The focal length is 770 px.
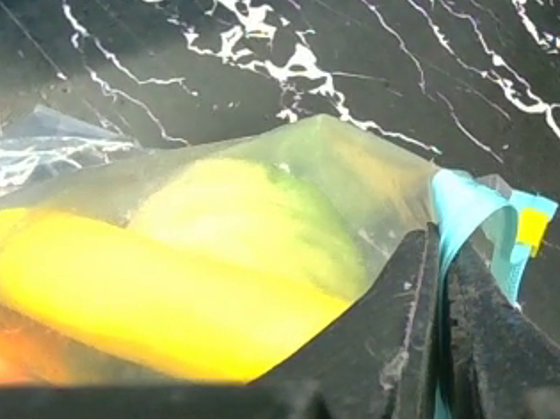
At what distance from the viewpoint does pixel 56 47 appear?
0.38 metres

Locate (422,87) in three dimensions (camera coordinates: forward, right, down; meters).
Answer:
(0.425, 0.080, -0.069)

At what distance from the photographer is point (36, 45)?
37.9cm

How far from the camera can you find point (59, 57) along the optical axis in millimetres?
379

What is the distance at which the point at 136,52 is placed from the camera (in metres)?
0.39

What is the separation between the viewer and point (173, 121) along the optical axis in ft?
1.25

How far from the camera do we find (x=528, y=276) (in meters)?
0.40

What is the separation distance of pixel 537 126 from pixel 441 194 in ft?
1.04

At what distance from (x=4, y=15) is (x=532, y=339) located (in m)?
0.34

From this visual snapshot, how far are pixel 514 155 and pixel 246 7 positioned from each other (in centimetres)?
16.9

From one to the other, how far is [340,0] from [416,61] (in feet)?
0.18

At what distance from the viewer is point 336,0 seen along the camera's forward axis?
0.43m

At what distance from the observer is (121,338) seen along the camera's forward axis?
0.741 ft

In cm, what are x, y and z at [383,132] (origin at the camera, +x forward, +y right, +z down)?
(40.8, 5.6, -4.1)

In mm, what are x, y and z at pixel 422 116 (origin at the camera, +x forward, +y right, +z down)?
(419, 79, -52)

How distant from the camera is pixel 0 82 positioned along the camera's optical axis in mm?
369
